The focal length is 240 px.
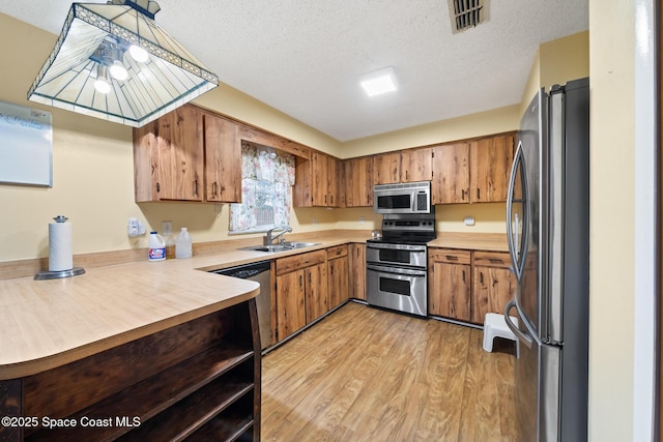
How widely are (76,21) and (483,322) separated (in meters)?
3.60

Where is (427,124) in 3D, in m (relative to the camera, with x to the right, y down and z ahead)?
(1.31, -1.32, 3.30)

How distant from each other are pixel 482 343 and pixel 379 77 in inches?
107

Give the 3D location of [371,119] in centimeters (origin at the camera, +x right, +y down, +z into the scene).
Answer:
(53, -135, 319)

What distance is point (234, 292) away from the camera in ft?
3.47

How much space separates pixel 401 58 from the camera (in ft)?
6.32

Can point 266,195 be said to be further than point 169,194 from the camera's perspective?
Yes

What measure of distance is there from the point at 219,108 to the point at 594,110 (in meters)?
2.47

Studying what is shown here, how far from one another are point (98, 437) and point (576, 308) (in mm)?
1622

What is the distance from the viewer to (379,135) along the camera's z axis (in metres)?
3.72

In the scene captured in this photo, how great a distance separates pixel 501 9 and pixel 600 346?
1.84 meters

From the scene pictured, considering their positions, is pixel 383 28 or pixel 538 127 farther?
pixel 383 28

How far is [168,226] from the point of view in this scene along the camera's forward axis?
2078 mm

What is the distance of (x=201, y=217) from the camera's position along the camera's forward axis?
233 centimetres

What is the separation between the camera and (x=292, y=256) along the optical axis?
247 cm

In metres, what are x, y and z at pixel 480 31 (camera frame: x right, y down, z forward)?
(1.02, -1.30, 1.64)

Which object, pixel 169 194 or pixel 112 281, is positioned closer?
pixel 112 281

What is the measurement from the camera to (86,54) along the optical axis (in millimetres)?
1057

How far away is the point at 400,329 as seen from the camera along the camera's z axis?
2660mm

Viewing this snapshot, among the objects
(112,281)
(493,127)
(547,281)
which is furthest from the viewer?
(493,127)

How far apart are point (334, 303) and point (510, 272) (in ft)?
6.59

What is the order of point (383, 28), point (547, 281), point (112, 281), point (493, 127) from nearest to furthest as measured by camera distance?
point (547, 281) < point (112, 281) < point (383, 28) < point (493, 127)

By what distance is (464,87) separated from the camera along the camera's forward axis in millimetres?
2383
